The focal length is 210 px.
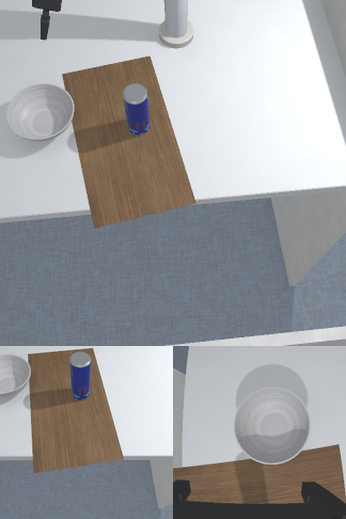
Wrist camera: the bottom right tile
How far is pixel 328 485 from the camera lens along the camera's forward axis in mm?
416

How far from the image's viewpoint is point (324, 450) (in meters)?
0.422

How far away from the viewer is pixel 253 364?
0.463 m

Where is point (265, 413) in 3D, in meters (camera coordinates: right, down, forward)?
(0.013, -0.042, 0.446)

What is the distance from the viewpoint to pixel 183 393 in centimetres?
102.9

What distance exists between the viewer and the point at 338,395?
422mm

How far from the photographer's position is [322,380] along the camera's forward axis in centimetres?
43.1

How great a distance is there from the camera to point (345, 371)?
421 millimetres

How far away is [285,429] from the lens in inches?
17.18

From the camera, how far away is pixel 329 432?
42.2 cm
